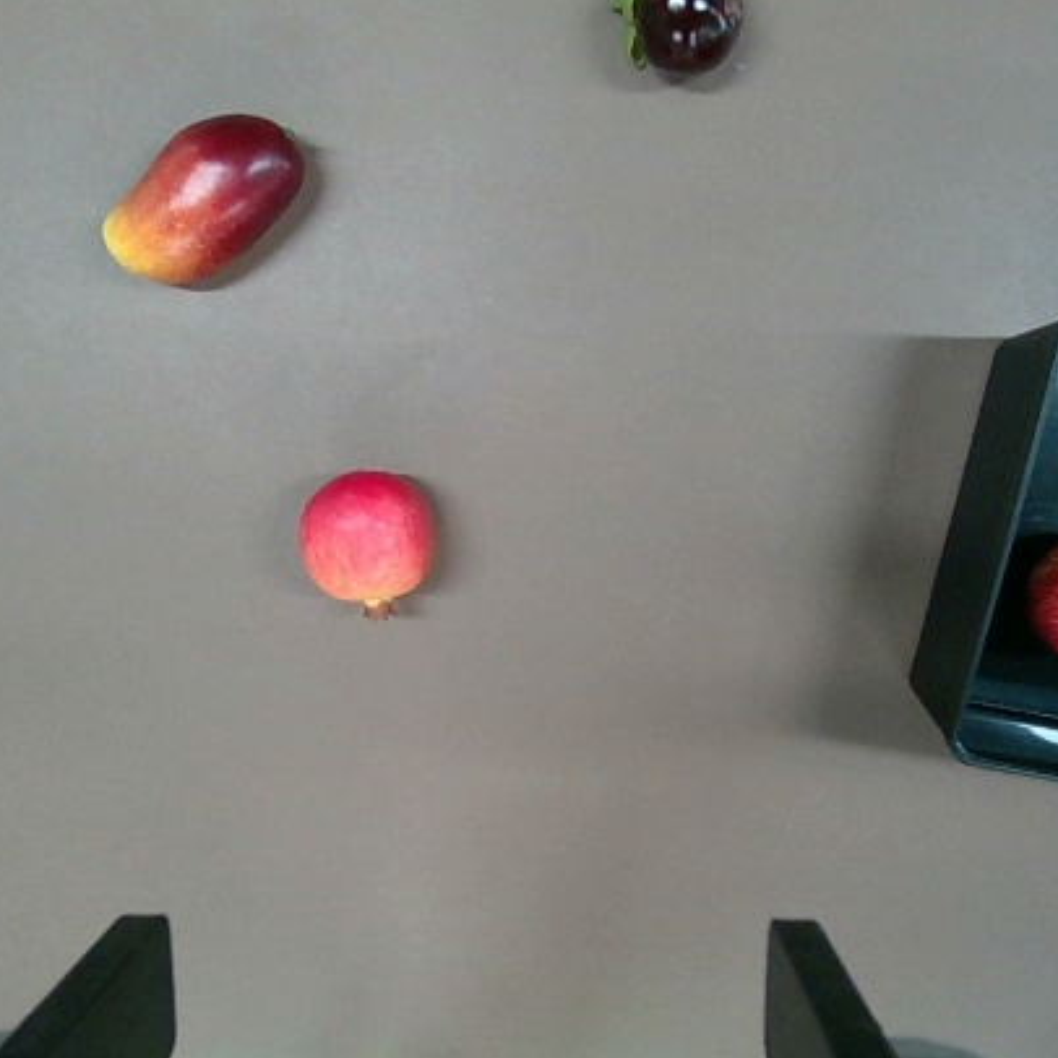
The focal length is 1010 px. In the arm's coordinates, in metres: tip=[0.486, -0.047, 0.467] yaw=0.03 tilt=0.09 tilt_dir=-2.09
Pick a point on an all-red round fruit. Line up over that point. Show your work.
All-red round fruit: at (363, 527)
Where the gripper would land: (551, 565)
Offset right in the image ≈ -0.102 m
Offset up in the image ≈ 0.032 m
Image right, in the arm's axes = (cos(yaw), sin(yaw)) = (cos(0.03), sin(0.03)) = (1.000, 0.030)
Image up, in the arm's axes = (-sin(yaw), cos(yaw)) = (-0.030, 1.000)
Move = offset right × image right + offset up × image up = -0.102 × (1.000, 0.030) + 0.032 × (-0.030, 1.000) = (-0.103, 0.029) m
Target = tip + move = (0.486, -0.047) + (-0.103, 0.029) = (0.383, -0.018) m
Distance to move = √((-0.103)² + 0.029²) = 0.107 m
Lined up before the move (within 0.02 m)? 0.107 ≥ 0.02, so no
